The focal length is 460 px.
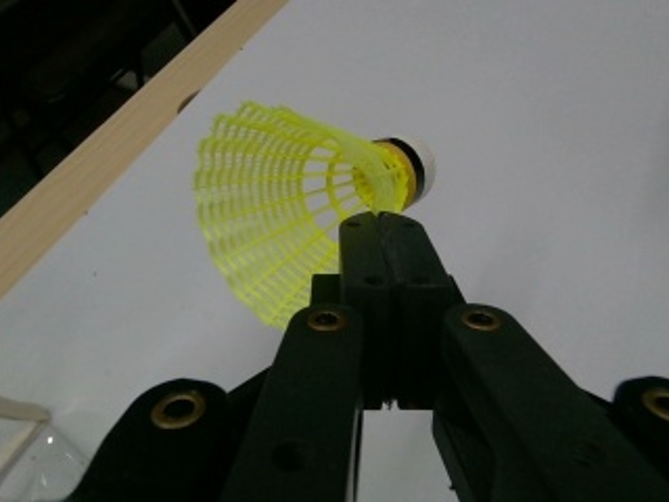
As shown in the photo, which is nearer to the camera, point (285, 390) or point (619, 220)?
point (285, 390)

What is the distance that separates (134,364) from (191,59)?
0.326 m

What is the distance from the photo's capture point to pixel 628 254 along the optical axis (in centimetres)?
24.1

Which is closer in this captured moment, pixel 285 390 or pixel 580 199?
pixel 285 390

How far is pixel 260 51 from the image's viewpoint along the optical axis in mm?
406

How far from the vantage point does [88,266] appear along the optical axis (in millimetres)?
301

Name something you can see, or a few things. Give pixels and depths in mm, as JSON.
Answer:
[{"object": "shuttlecock", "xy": [281, 199], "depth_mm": 170}]

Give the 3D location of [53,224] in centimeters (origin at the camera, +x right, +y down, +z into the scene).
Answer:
(-22.0, -2.0, 35.9)

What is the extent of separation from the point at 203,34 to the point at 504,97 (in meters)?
0.325

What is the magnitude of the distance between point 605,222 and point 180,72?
39.6 centimetres

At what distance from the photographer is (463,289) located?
24.6cm

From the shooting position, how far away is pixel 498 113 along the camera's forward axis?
31.6cm

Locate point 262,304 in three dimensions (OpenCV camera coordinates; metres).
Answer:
(-0.026, 0.019, 0.166)

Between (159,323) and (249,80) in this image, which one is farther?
(249,80)

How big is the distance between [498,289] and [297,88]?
231 mm

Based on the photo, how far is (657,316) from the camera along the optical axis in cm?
22.0

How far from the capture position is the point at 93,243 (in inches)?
12.26

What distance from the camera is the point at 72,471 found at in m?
0.227
